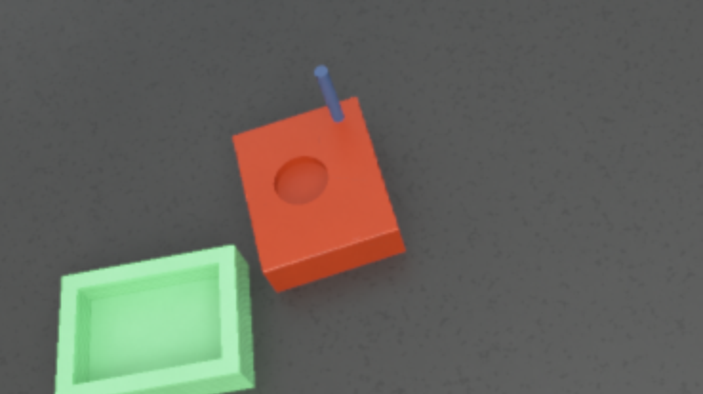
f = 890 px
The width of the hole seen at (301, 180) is 2.7 centimetres.
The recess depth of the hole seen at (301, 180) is 0.6 centimetres.
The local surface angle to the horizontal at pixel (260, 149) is 0°.
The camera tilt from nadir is 31°.
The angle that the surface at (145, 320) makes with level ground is 0°.
